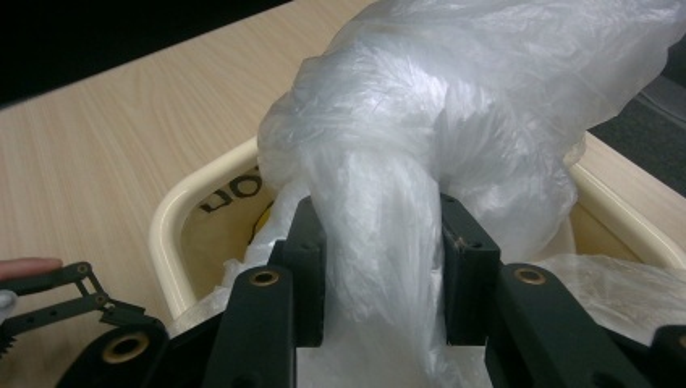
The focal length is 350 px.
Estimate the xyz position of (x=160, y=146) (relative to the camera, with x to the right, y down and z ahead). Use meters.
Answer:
(-0.181, -0.048, 0.350)

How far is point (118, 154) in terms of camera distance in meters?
0.35

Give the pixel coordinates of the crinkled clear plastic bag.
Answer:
(453, 122)

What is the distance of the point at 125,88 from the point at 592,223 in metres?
0.45

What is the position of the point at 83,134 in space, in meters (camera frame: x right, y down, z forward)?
(-0.269, -0.061, 0.362)

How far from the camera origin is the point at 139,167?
0.34 metres

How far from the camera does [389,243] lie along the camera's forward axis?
7.6cm

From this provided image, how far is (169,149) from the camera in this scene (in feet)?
1.14

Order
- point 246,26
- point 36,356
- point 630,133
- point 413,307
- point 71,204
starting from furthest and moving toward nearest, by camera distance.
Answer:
point 630,133
point 246,26
point 71,204
point 36,356
point 413,307

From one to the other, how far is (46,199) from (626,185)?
52.8 cm

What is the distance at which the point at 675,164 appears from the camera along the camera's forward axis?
1097mm

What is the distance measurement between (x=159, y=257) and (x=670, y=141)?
1543mm

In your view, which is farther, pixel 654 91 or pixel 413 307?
pixel 654 91

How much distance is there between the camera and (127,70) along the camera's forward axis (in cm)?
41.5

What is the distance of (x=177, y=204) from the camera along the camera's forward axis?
141 mm

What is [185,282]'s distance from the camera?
125 millimetres

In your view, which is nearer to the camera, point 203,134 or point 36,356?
point 36,356

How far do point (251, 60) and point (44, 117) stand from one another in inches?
9.09
